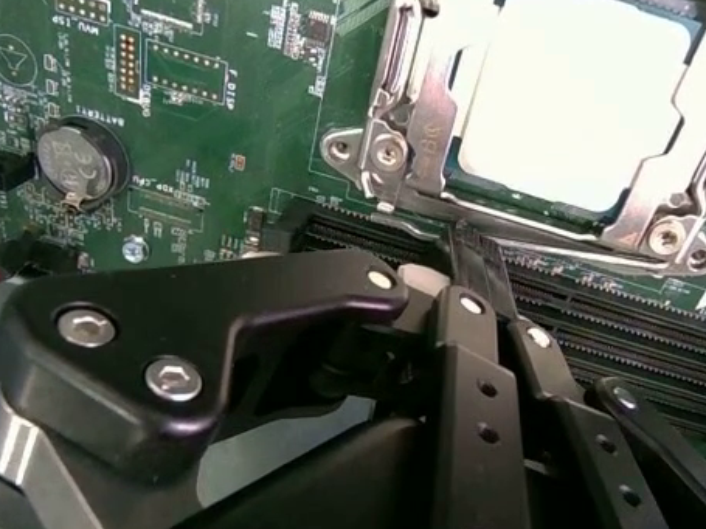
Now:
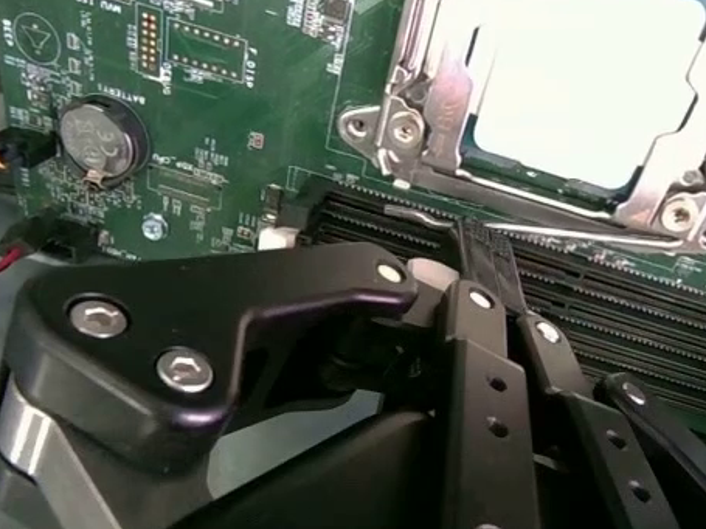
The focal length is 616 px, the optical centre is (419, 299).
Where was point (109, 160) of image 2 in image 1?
[87, 182]
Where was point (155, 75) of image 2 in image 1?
[135, 97]
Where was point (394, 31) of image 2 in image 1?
[376, 54]
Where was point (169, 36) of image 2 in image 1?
[148, 58]
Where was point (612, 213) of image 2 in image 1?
[598, 235]
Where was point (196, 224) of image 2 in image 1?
[177, 246]
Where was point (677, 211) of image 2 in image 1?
[664, 234]
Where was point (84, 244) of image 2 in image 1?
[63, 267]
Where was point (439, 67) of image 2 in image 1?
[422, 90]
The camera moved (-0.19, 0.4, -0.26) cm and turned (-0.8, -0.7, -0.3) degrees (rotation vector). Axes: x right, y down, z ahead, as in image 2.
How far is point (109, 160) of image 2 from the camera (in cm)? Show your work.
Same point in image 1: (87, 182)
Lens distortion: small
With the camera's turn undone = (87, 182) rotated by (0.8, 0.7, 0.3) degrees = (96, 172)
Parallax in x = 96 − 109 = -13 px
Pixels from centre = 96 − 419 = -323 px
Depth = (focal length × move right − pixels from centre × move ahead) / parallax = (616 × (-0.19) − (-323) × (-0.26)) / (-13) = (-117.04 − 83.98) / (-13) = -201.02 / (-13) = 15.5 cm
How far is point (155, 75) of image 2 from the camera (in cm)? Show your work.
Same point in image 1: (135, 97)
Lens distortion: small
With the camera's turn undone = (135, 97) rotated by (0.8, 0.7, 0.3) degrees = (144, 87)
Parallax in y = 87 − 75 = 12 px
Pixels from centre = 87 − 299 = -212 px
Depth = (focal length × move down − pixels from centre × move ahead) / parallax = (616 × 0.4 − (-212) × (-0.26)) / 12 = (246.4 − 55.12) / 12 = 191.28 / 12 = 15.9 cm
